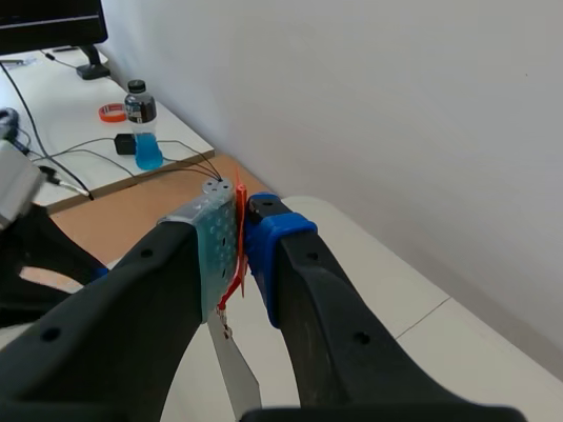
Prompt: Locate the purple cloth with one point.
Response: I can't find the purple cloth in this picture.

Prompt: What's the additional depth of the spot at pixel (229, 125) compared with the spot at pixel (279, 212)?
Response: Around 37.6 inches deeper.

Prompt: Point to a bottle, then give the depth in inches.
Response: (142, 127), 38.9 inches

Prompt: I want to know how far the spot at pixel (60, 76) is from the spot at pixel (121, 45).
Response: Estimated: 9.6 inches.

